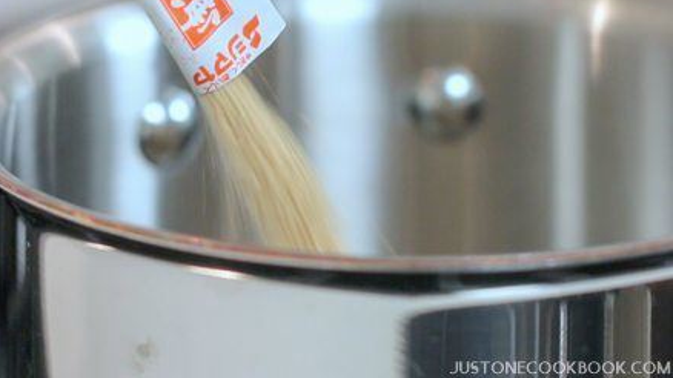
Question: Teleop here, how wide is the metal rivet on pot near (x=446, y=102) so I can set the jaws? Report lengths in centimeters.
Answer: 1.5cm

